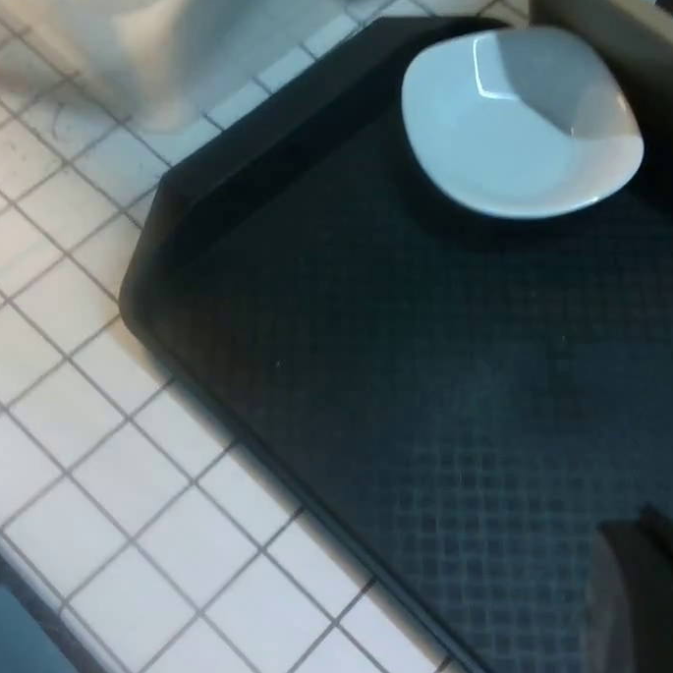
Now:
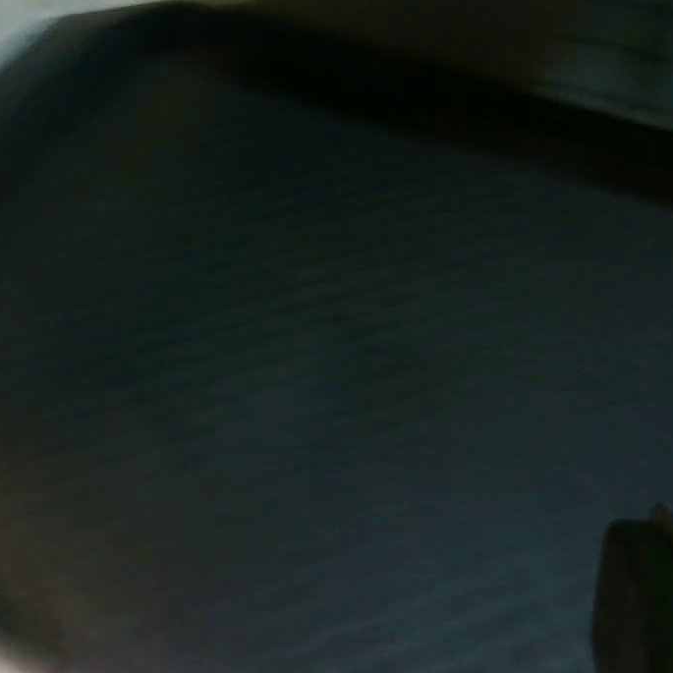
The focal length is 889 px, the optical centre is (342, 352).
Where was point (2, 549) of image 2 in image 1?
[279, 418]
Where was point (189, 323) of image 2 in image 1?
[429, 298]
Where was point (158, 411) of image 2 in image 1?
[394, 357]
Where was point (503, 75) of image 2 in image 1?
out of view
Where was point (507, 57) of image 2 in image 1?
out of view
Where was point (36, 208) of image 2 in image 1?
[344, 172]
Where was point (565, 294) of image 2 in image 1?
out of view
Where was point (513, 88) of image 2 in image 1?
out of view
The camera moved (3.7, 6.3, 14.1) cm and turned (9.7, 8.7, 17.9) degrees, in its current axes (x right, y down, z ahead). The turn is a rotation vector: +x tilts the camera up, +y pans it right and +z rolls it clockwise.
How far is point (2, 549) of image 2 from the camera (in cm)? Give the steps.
Match in image 1: (279, 418)
Lens distortion: small
With the camera's turn undone = (279, 418) rotated by (-9.7, -8.7, -17.9) degrees = (188, 613)
Disparity in x = 188 − 2 = 186 px
Pixels from centre = 188 − 342 = -154 px
Depth = (focal length × move right − pixels from centre × move ahead) ÷ disparity = (889 × 3.7 − (-154) × 14.1) ÷ 186 = (3289.3 − (-2171.4)) ÷ 186 = 5460.7 ÷ 186 = 29.4 cm
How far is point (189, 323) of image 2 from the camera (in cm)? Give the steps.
Match in image 1: (429, 298)
Lens distortion: small
With the camera's turn undone = (429, 298) rotated by (-9.7, -8.7, -17.9) degrees = (298, 444)
Disparity in y = 444 − 323 = 121 px
Pixels from centre = 444 − 352 = 92 px
Depth = (focal length × move down − pixels from centre × move ahead) ÷ disparity = (889 × 6.3 − 92 × 14.1) ÷ 121 = (5600.7 − 1297.2) ÷ 121 = 4303.5 ÷ 121 = 35.6 cm
